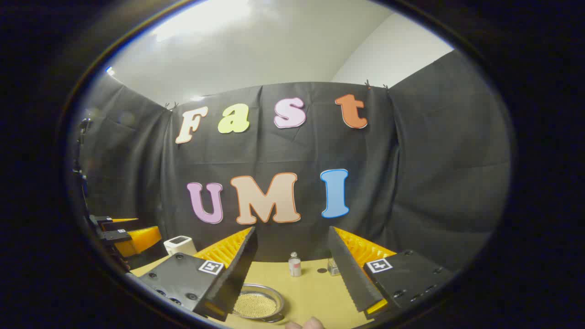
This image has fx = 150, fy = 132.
Q: Check whether pixel (275, 77) lies at a greater depth than pixel (252, 103).
A: Yes
Q: depth check: pixel (191, 199) vs pixel (258, 107), which is farther
Tell me briefly.
A: Pixel (258, 107), I'd say.
Q: i need the depth for pixel (263, 127)
Tell me briefly.
A: It's about 0.848 m away.
Q: Compute the depth of pixel (321, 115) in camera coordinates. Tell me briefly.
A: It's 0.859 m away.
Q: Straight-line distance, pixel (258, 107) to pixel (263, 127)? Tell me briefly.
A: 0.166 m
Q: What is the true 3D distance from pixel (191, 199) to pixel (321, 115)? Tell me briefly.
A: Around 1.010 m.
